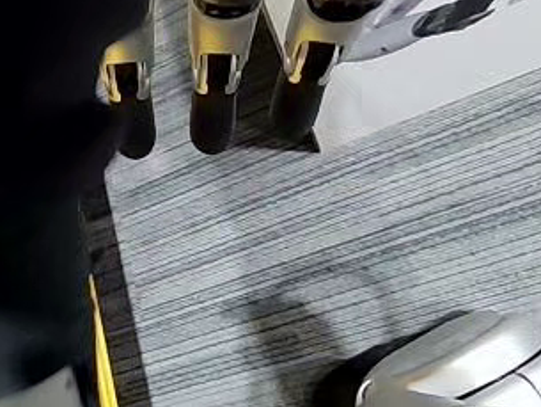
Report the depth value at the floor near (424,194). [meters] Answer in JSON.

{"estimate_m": 0.565}

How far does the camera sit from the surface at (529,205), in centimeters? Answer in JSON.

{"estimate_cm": 54.3}

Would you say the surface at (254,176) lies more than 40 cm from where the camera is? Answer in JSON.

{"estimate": true}

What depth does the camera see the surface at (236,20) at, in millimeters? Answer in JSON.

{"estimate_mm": 132}

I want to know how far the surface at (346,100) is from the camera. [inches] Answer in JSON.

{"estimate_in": 19.6}

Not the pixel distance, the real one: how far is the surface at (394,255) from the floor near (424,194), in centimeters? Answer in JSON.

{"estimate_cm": 6.7}

